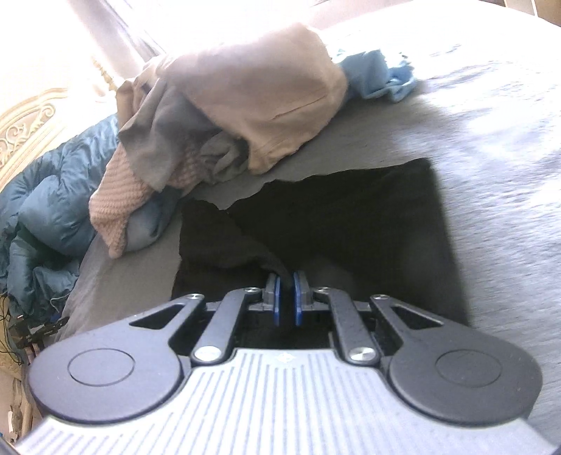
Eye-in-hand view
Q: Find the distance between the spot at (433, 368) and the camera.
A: 45mm
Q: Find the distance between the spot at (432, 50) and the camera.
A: 316mm
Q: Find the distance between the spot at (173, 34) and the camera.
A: 1547mm
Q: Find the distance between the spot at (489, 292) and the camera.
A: 102mm
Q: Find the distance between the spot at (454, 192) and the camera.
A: 154mm
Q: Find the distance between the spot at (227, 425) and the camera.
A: 34mm
